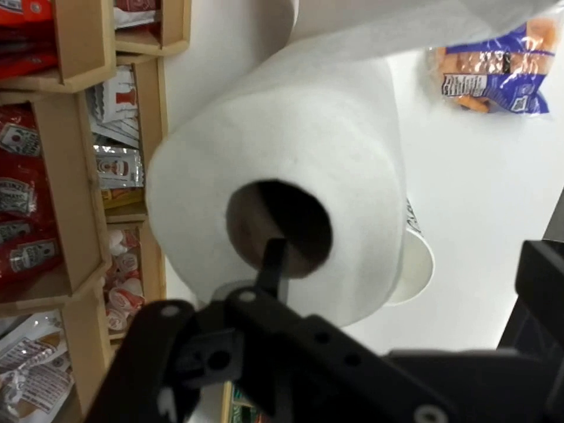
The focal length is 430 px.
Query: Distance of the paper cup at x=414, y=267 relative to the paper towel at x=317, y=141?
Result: Approx. 27.6 centimetres
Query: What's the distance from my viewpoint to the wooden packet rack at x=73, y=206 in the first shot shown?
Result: Approx. 33.7 centimetres
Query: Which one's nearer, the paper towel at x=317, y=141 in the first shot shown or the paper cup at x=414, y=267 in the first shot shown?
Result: The paper towel
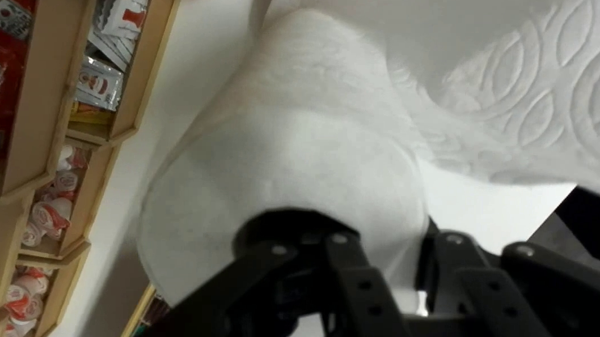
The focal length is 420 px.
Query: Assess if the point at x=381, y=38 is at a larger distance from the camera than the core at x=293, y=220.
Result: Yes
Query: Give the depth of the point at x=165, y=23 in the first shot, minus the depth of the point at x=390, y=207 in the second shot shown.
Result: 23.8 centimetres
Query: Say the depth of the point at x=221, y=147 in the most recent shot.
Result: Approx. 14.0 centimetres
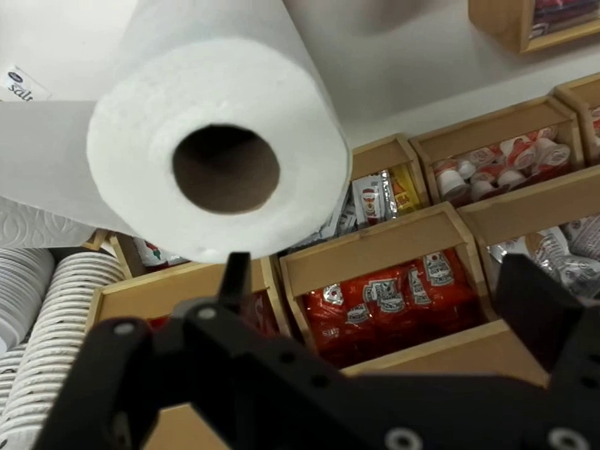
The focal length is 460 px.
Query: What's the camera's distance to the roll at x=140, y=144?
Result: Approx. 17.0 centimetres
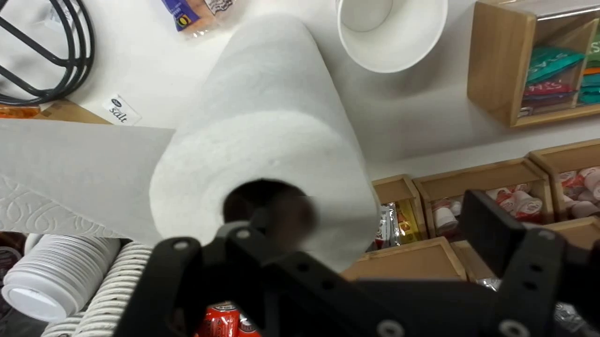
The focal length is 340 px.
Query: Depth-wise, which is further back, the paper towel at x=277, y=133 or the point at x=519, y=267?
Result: The paper towel at x=277, y=133
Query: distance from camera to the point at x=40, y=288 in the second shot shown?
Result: Approx. 51.3 centimetres
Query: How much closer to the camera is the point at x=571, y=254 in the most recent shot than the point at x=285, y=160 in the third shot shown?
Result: 7.3 centimetres
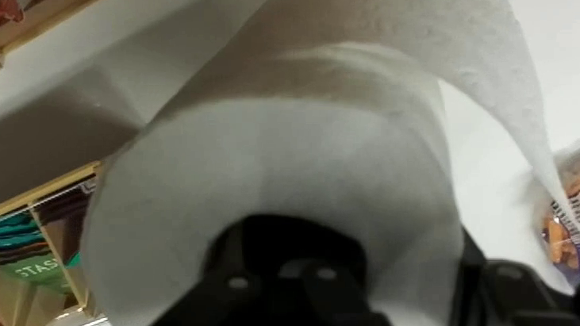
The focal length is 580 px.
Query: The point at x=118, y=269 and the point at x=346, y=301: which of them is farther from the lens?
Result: The point at x=118, y=269
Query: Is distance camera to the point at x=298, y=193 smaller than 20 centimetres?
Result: Yes
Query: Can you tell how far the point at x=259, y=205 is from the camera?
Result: Approx. 14.2 centimetres
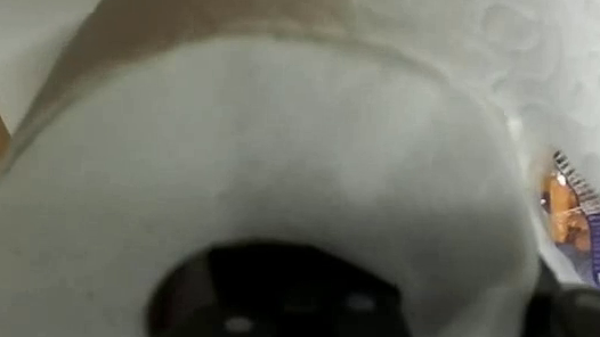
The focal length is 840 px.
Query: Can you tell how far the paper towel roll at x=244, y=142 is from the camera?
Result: Approx. 12.9 centimetres
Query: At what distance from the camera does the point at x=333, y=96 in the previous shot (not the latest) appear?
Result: Approx. 13.4 centimetres
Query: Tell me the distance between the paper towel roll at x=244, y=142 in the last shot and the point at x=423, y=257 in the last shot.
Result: Approx. 3.6 centimetres
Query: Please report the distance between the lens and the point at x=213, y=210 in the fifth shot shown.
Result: Approx. 14.5 centimetres
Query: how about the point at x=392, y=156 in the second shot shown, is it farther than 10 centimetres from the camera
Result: Yes
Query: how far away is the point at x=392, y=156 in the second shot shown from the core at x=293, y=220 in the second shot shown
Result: Approx. 3.9 centimetres
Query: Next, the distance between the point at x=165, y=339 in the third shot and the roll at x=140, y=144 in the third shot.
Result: Approx. 8.6 centimetres
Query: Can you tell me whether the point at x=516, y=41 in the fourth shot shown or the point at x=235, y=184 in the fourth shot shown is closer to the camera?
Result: The point at x=235, y=184 in the fourth shot shown
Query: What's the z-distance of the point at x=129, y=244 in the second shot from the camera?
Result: Approx. 51.0 centimetres
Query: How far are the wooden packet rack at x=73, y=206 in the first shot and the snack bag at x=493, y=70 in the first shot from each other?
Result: Approx. 34.7 centimetres
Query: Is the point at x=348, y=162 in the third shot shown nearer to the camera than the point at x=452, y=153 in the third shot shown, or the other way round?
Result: The point at x=348, y=162 in the third shot shown
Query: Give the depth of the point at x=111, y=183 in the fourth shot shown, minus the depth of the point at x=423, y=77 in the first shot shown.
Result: -19.5 centimetres
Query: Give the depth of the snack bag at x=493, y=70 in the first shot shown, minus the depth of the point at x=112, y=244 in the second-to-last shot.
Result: 18.8 centimetres
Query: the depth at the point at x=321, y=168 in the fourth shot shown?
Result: Approx. 14.2 centimetres
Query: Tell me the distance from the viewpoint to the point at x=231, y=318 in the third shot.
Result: Approx. 11.4 centimetres
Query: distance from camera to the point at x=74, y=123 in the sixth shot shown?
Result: Approx. 12.6 centimetres
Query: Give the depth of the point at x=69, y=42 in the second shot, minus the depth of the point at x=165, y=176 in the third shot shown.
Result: 9.5 centimetres
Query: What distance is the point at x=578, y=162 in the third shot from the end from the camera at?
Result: Approx. 45.7 centimetres
